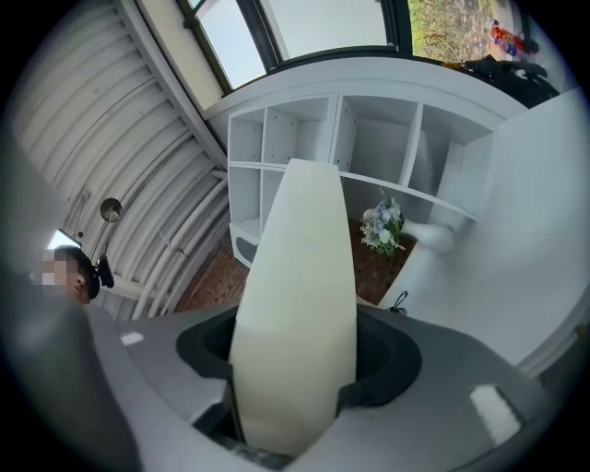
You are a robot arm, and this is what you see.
Q: Estimate the distance from the camera to the shelf at pixel (369, 148).
A: In this image, the depth of the shelf at pixel (369, 148) is roughly 22.5 inches.
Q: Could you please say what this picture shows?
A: It is a fisheye view, seen past a grey gripper with a long pale piece in the middle, of a room with white shelving, a vase of flowers, windows and a person at the left edge.
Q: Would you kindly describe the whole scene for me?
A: The room appears tilted, with a ribbed whitish ceiling on the left, windows along the top and an empty white cubby unit below them. A white vase with pale flowers lies towards the right of the middle, near a reddish-brown floor and a large plain white surface. Part of the grey gripper and its long cream-coloured piece fill the lower foreground, and a person with a blurred face is at the left.
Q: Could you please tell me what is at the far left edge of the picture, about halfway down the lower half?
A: It is a person's head, with the face blurred out.
